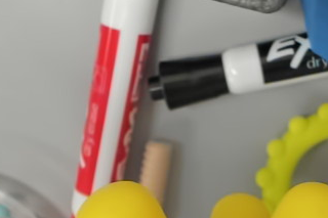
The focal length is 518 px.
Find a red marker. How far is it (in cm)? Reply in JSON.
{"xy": [115, 94], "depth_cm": 18.2}
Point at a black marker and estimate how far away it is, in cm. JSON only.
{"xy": [236, 72], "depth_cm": 18.1}
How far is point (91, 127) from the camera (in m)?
0.187
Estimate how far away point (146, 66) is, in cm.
19.5
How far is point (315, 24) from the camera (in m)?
0.156
